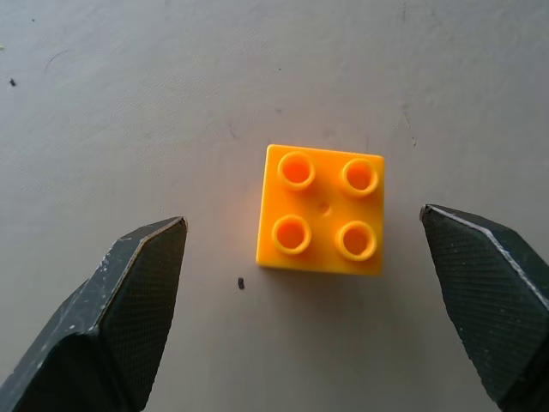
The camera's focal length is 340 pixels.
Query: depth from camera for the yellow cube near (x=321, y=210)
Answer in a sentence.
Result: Measured from the camera, the yellow cube near (x=321, y=210) is 9.0cm away.
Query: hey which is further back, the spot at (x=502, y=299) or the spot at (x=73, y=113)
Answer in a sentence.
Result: Depth comparison of the spot at (x=502, y=299) and the spot at (x=73, y=113): the farther is the spot at (x=73, y=113).
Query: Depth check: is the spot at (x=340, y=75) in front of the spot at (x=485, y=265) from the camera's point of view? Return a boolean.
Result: False
